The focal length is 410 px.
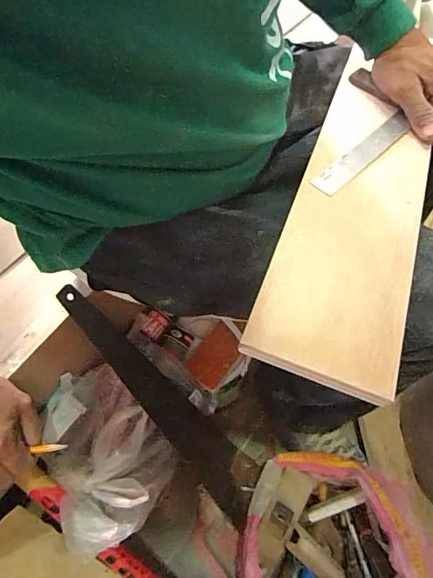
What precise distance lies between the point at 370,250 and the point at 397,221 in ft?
0.153

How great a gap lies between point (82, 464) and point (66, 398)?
9.5cm

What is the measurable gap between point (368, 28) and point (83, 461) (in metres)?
0.637

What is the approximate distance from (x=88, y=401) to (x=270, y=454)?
41.2cm

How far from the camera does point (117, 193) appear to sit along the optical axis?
0.365 m

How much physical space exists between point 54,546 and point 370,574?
0.495m

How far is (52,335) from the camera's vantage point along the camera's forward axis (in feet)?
1.739

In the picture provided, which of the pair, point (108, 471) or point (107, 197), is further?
point (108, 471)

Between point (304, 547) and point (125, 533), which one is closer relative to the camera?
point (125, 533)

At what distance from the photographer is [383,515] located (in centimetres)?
55.5

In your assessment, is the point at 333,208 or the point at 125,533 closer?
the point at 333,208

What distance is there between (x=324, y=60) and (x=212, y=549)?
0.798m

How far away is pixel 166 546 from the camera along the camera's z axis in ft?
2.435

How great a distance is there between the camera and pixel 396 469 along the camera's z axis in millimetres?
771

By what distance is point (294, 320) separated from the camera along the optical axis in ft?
1.076

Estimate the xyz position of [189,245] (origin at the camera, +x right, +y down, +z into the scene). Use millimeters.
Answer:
(-27, -44, 407)

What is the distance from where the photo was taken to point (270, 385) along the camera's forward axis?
2.237ft

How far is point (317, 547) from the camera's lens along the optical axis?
2.137ft

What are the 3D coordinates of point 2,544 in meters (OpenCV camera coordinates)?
(-0.293, 0.348, 0.560)

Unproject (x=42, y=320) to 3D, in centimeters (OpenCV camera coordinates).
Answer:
(-23.3, 4.1, 53.9)

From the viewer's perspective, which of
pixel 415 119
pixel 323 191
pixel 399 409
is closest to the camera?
pixel 323 191

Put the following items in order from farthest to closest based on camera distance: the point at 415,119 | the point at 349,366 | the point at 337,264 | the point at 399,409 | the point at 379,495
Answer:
the point at 399,409 → the point at 379,495 → the point at 415,119 → the point at 337,264 → the point at 349,366

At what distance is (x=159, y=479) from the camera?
571 millimetres
